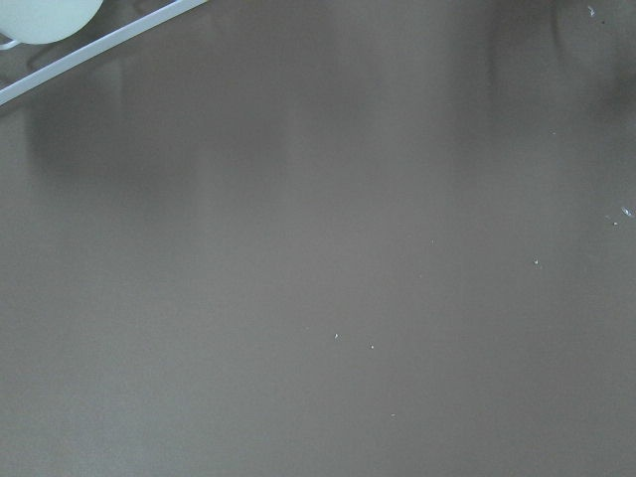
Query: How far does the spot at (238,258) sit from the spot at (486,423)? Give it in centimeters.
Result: 21.5 cm
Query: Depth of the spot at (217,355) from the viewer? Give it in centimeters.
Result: 33.3 cm
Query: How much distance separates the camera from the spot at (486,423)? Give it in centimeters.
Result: 33.5 cm
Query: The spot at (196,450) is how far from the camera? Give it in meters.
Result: 0.336 m
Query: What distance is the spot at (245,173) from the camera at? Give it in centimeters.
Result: 32.6 cm
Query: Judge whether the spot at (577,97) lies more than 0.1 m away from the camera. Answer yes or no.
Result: Yes
